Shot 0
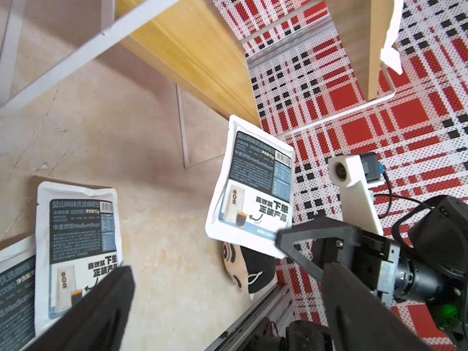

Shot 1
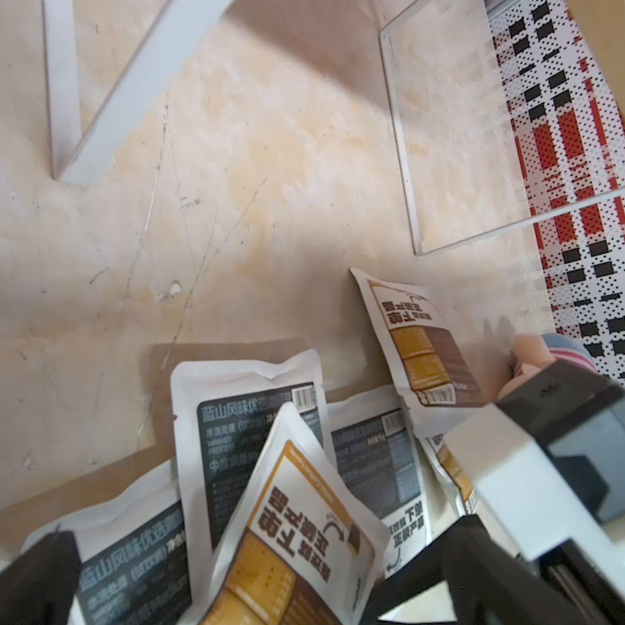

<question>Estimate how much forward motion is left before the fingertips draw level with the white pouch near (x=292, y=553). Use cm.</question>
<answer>4.2 cm.</answer>
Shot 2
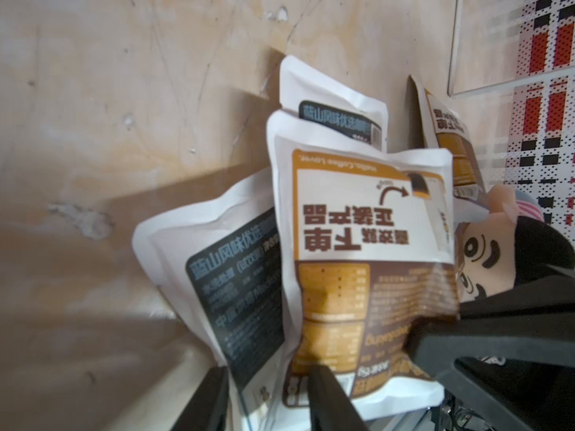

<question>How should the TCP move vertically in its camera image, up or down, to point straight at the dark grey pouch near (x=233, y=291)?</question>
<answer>Up.</answer>
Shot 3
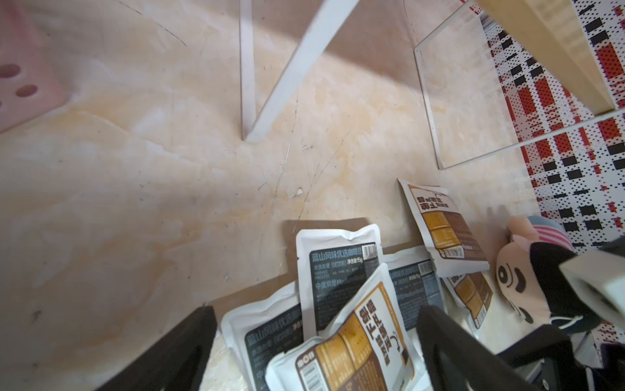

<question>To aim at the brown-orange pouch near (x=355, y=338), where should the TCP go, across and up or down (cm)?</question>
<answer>Right by 2.8 cm; down by 7.1 cm.</answer>
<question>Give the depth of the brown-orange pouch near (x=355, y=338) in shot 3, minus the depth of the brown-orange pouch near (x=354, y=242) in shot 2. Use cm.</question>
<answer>6.1 cm.</answer>
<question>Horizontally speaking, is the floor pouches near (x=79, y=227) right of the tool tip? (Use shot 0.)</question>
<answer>No.</answer>
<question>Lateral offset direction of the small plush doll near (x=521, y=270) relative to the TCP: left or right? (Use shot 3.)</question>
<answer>Right.</answer>
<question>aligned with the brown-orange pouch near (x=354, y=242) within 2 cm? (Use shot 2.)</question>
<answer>No.</answer>
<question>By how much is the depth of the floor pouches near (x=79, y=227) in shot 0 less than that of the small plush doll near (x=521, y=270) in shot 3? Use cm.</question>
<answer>5.4 cm.</answer>
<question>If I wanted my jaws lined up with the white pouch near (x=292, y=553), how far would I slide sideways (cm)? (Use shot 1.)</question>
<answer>Right by 1.3 cm.</answer>
